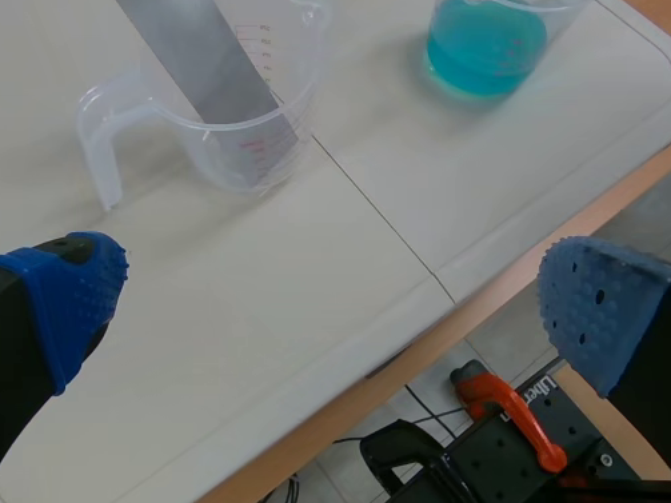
For someone standing in front of the camera and facing it, is the blue solution to their right or left? left
A laser rangefinder at the camera fires one pulse that strikes both the orange lever and the blue solution. Does the reflection off the orange lever come back earlier? no
Which statement about distance from the camera is true: the orange lever is nearer or the blue solution is nearer? the blue solution is nearer
